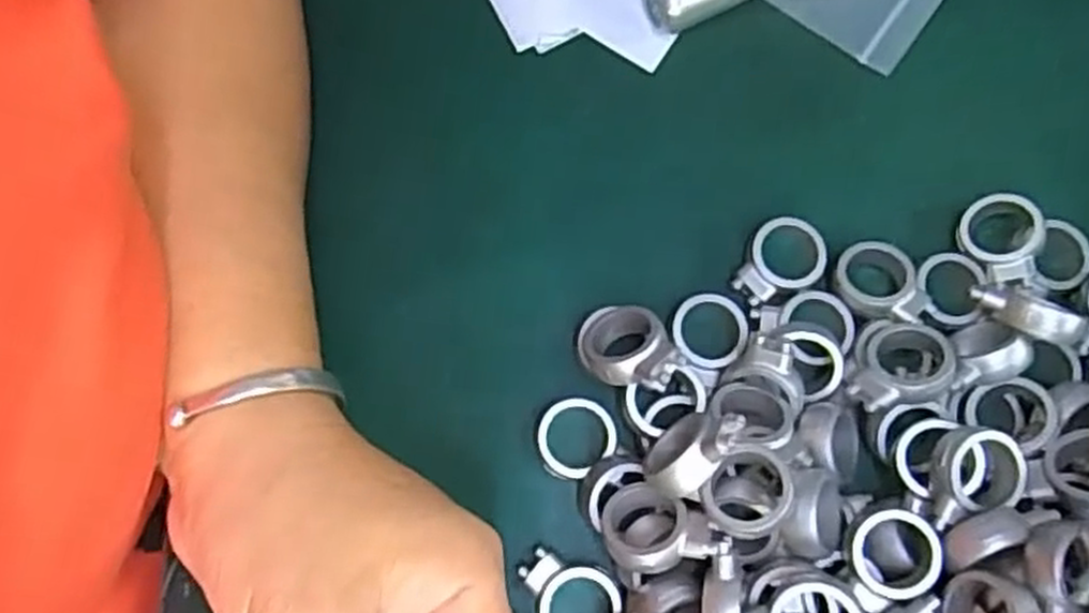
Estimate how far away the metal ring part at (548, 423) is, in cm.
27.2
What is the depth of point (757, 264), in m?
0.287
